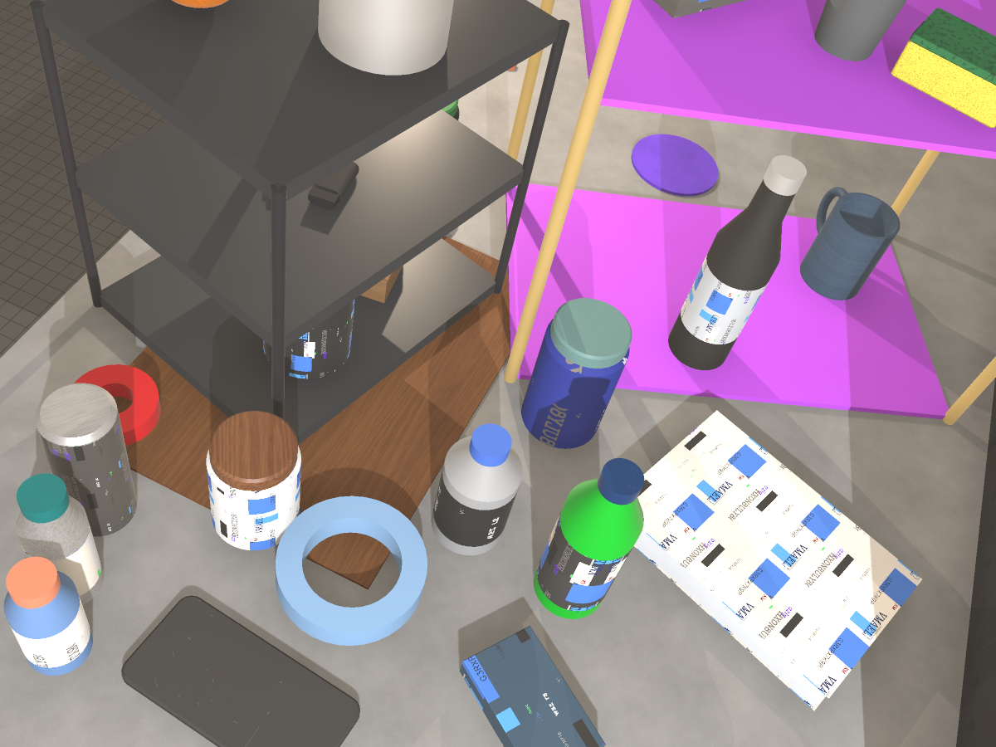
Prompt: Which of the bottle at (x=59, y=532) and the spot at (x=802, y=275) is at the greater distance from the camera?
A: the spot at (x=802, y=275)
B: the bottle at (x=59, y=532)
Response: A

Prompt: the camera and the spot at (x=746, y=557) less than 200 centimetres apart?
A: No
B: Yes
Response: B

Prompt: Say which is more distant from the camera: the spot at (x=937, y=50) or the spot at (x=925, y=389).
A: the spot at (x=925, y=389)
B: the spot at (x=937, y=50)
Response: A

